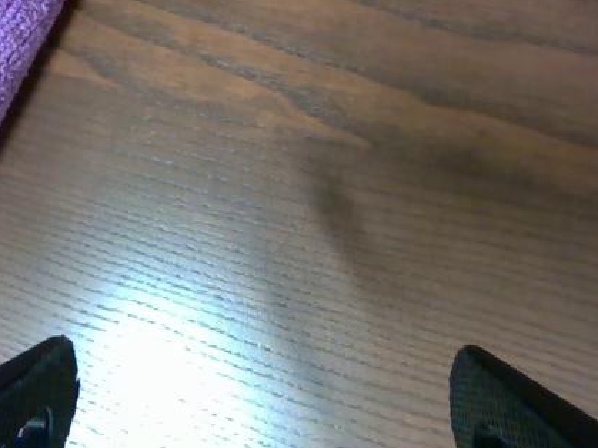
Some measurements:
Input: What is the direct line distance between the point at (477,361) and the point at (137,29) (centimetres)? Number only.
Output: 17
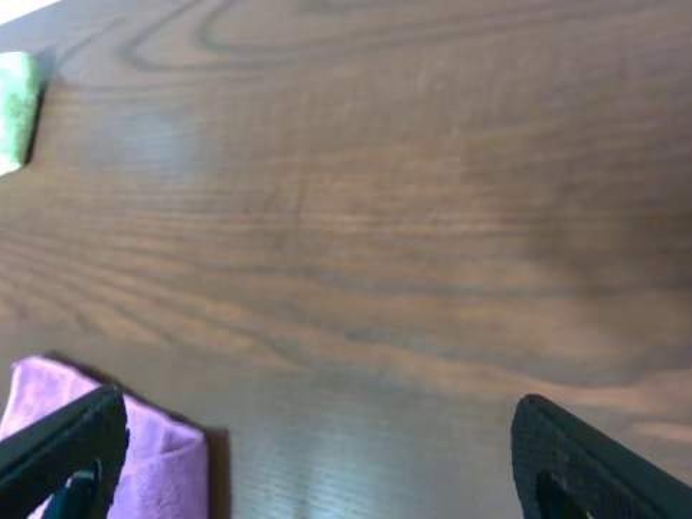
Input: What is the direct line distance between the point at (665,411) and the point at (365,240) (centimetres)? Number only.
Output: 14
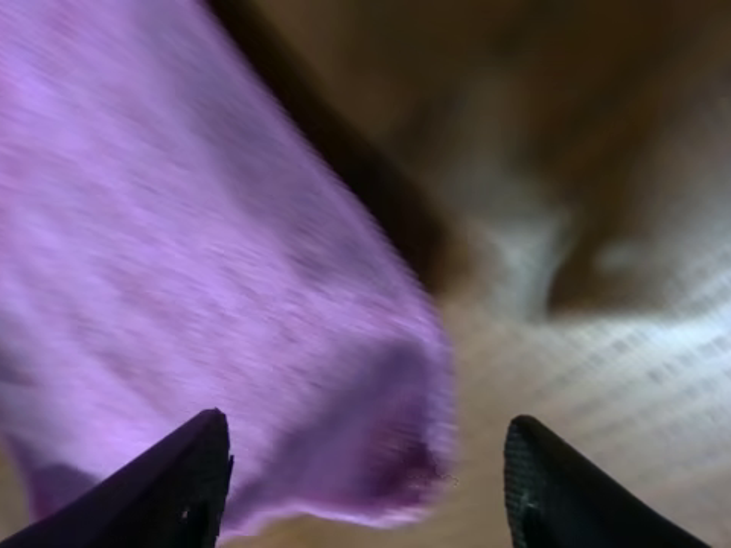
Input: What is the direct line distance between the point at (693,104) and the point at (413,367) (centimetres)? Number only.
Output: 7
